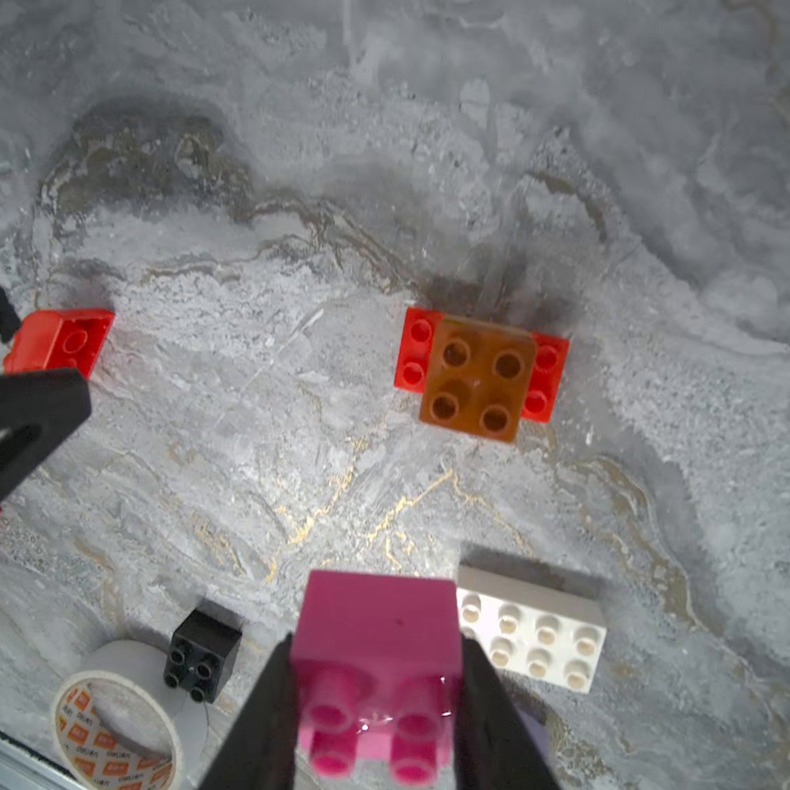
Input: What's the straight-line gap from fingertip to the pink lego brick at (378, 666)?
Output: roughly 1.2 cm
